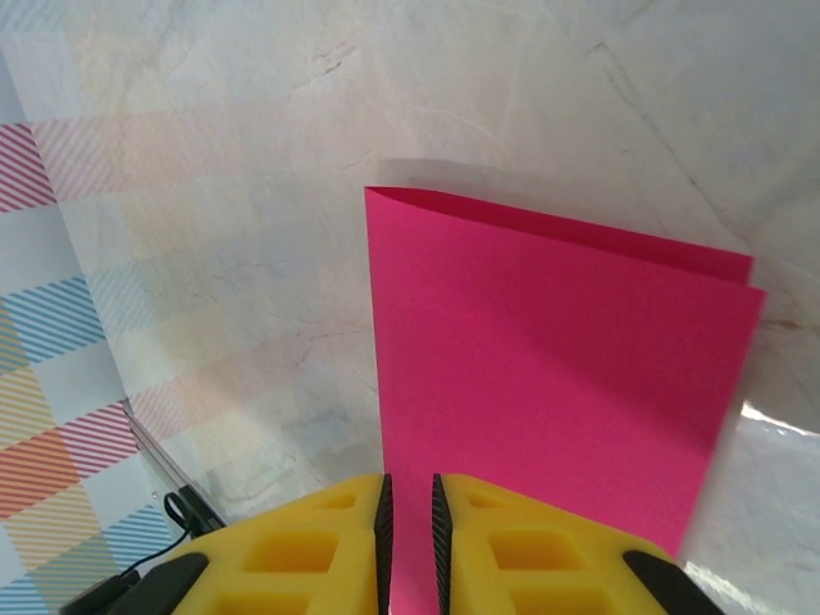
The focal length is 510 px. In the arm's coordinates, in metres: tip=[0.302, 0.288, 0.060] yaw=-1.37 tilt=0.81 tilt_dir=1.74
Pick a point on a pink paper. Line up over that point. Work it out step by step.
Pink paper: at (559, 355)
Going straight down, the gripper lands at: (546, 398)
Offset right in the picture ~ 0.003 m
Offset up in the picture ~ 0.013 m
Picture right, in the arm's axes = (cos(yaw), sin(yaw)) = (cos(-1.37), sin(-1.37)) = (0.199, -0.980)
Picture up, in the arm's axes = (-sin(yaw), cos(yaw)) = (0.980, 0.199)
Move = offset right * picture right + offset up * picture up = 0.003 * (0.199, -0.980) + 0.013 * (0.980, 0.199) = (0.013, 0.000) m
New position = tip + move = (0.302, 0.288) + (0.013, 0.000) = (0.315, 0.288) m
Distance to move = sqrt(0.013**2 + 0.000**2) = 0.013 m
Lined up before the move (within 0.02 m)? 0.013 < 0.02, so yes
